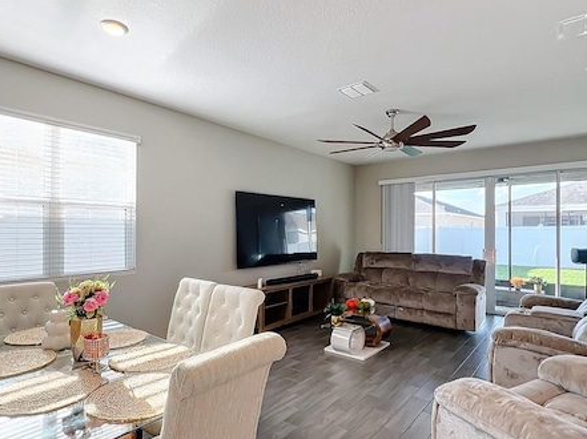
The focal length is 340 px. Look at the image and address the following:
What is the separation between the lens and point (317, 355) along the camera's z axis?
3661 mm

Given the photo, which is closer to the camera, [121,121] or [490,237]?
[121,121]

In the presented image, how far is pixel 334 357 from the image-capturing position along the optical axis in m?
3.64

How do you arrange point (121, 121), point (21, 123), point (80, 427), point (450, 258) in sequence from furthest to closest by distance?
point (450, 258), point (121, 121), point (21, 123), point (80, 427)

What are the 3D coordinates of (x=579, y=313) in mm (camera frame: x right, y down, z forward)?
(2722, 904, 3318)

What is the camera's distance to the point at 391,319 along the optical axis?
5.20 meters

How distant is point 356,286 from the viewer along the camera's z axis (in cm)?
536

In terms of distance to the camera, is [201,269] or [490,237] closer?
[201,269]

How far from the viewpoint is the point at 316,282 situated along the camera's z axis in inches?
207

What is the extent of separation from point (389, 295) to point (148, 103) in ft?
13.3

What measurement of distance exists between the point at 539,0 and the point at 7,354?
3.54 metres

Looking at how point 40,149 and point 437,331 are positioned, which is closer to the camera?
point 40,149

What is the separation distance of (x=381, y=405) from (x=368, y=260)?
11.0 ft

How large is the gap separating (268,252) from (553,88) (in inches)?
142

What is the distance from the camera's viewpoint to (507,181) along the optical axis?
221 inches

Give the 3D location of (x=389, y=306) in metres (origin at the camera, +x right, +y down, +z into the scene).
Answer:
(1.41, 1.31, 5.08)

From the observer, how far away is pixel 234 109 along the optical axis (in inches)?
151

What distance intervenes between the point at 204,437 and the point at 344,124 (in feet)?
12.9

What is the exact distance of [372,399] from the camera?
8.91 ft

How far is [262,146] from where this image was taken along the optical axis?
196 inches

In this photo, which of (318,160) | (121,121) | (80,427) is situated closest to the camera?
(80,427)

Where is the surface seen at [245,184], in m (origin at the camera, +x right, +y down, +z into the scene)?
(-0.67, -0.47, 4.66)

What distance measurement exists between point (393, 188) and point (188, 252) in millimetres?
4189
